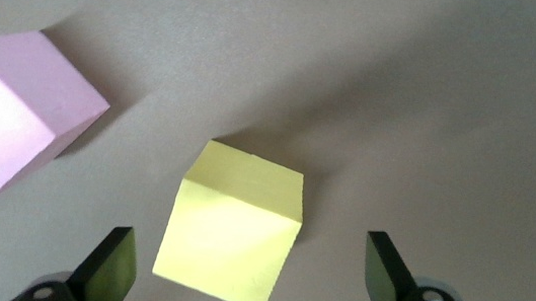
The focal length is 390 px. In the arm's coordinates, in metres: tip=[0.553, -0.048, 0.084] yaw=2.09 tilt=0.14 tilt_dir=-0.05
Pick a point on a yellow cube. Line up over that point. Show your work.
Yellow cube: at (232, 224)
Where the gripper would land: (260, 213)
Gap right in the image ≈ -0.014 m
Gap up in the image ≈ -0.006 m
Image right, in the arm's axes = (cos(yaw), sin(yaw)) = (cos(2.09), sin(2.09)) = (-0.496, 0.868)
Image up, in the arm's axes = (-sin(yaw), cos(yaw)) = (-0.868, -0.496)
Move = gap right × image right + gap up × image up = -0.014 × (-0.496, 0.868) + (-0.006) × (-0.868, -0.496) = (0.012, -0.009) m
Goal = tip + move = (0.553, -0.048) + (0.012, -0.009) = (0.565, -0.057) m
Distance to move = √(0.012² + (-0.009)²) = 0.015 m
Lined up to begin with (within 0.02 m)? 0.015 < 0.02, so yes
